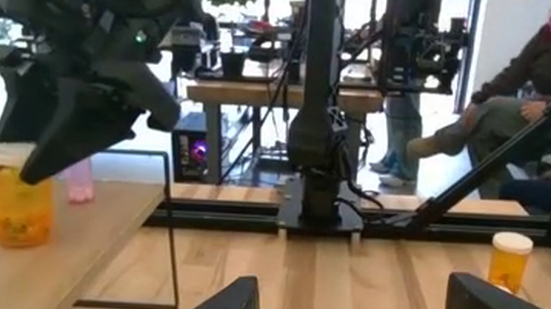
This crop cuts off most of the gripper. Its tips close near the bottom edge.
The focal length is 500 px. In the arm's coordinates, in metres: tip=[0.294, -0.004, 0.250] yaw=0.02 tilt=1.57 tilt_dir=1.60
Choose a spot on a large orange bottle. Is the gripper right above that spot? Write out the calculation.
Large orange bottle: pixel (19, 202)
Where the gripper would land: below the picture
Offset right in the picture ≈ -0.214 m
Offset up in the picture ≈ 0.237 m
Picture right, in the arm's axes = (cos(yaw), sin(yaw)) = (cos(0.02), sin(0.02)) = (1.000, 0.020)
Picture up, in the arm's axes = (-sin(yaw), cos(yaw)) = (-0.020, 1.000)
Move = offset right · picture right + offset up · picture up = -0.214 · (1.000, 0.020) + 0.237 · (-0.020, 1.000) = (-0.219, 0.233) m
Goal = tip + move = (0.294, -0.004) + (-0.219, 0.233) = (0.075, 0.229) m
Distance to move = √((-0.219)² + 0.233²) = 0.320 m
Lined up (within 0.02 m)? 0.320 ≥ 0.02, so no
